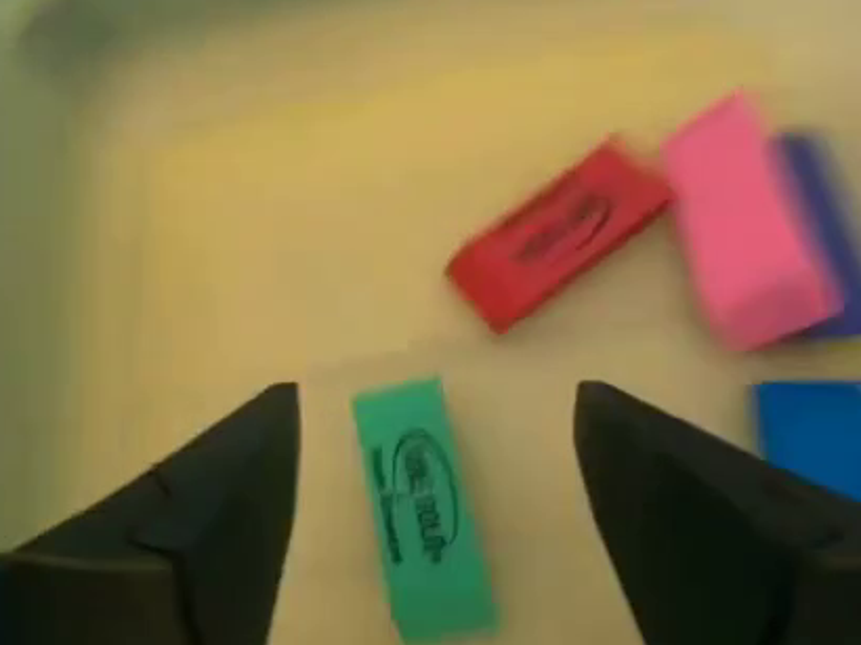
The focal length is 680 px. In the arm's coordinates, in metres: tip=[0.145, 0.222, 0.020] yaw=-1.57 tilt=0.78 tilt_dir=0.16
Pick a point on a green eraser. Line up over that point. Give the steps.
Green eraser: pixel (423, 509)
Spot straight below the gripper: (453, 452)
Gap right in the image ≈ -0.007 m
Gap up in the image ≈ -0.010 m
Image right, in the arm's axes = (cos(yaw), sin(yaw)) = (cos(-1.57), sin(-1.57)) = (0.001, -1.000)
Image up, in the arm's axes = (-sin(yaw), cos(yaw)) = (1.000, 0.001)
Move = gap right × image right + gap up × image up = -0.007 × (0.001, -1.000) + (-0.010) × (1.000, 0.001) = (-0.010, 0.007) m
Goal = tip + move = (0.145, 0.222) + (-0.010, 0.007) = (0.135, 0.229) m
Length of the move = √((-0.010)² + 0.007²) = 0.012 m
Lined up already (within 0.02 m)? 0.012 < 0.02, so yes
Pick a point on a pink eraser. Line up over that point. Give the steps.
Pink eraser: pixel (736, 223)
Spot straight below the gripper: (453, 452)
Gap right in the image ≈ 0.059 m
Gap up in the image ≈ 0.043 m
Image right, in the arm's axes = (cos(yaw), sin(yaw)) = (cos(-1.57), sin(-1.57)) = (0.001, -1.000)
Image up, in the arm's axes = (-sin(yaw), cos(yaw)) = (1.000, 0.001)
Move = gap right × image right + gap up × image up = 0.059 × (0.001, -1.000) + 0.043 × (1.000, 0.001) = (0.043, -0.059) m
Goal = tip + move = (0.145, 0.222) + (0.043, -0.059) = (0.188, 0.163) m
Length of the move = √(0.043² + (-0.059)²) = 0.073 m
Lined up already (within 0.02 m)? 0.073 ≥ 0.02, so no
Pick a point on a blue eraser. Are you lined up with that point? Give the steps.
Blue eraser: pixel (828, 446)
Spot straight below the gripper: (453, 452)
Gap right in the image ≈ 0.069 m
Gap up in the image ≈ -0.001 m
Image right, in the arm's axes = (cos(yaw), sin(yaw)) = (cos(-1.57), sin(-1.57)) = (0.001, -1.000)
Image up, in the arm's axes = (-sin(yaw), cos(yaw)) = (1.000, 0.001)
Move = gap right × image right + gap up × image up = 0.069 × (0.001, -1.000) + (-0.001) × (1.000, 0.001) = (-0.001, -0.069) m
Goal = tip + move = (0.145, 0.222) + (-0.001, -0.069) = (0.144, 0.153) m
Length of the move = √((-0.001)² + (-0.069)²) = 0.069 m
Lined up (within 0.02 m)? 0.069 ≥ 0.02, so no
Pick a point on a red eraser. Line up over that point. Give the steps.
Red eraser: pixel (561, 236)
Spot straight below the gripper: (453, 452)
Gap right in the image ≈ 0.026 m
Gap up in the image ≈ 0.047 m
Image right, in the arm's axes = (cos(yaw), sin(yaw)) = (cos(-1.57), sin(-1.57)) = (0.001, -1.000)
Image up, in the arm's axes = (-sin(yaw), cos(yaw)) = (1.000, 0.001)
Move = gap right × image right + gap up × image up = 0.026 × (0.001, -1.000) + 0.047 × (1.000, 0.001) = (0.047, -0.026) m
Goal = tip + move = (0.145, 0.222) + (0.047, -0.026) = (0.192, 0.196) m
Length of the move = √(0.047² + (-0.026)²) = 0.054 m
Lined up already (within 0.02 m)? 0.054 ≥ 0.02, so no
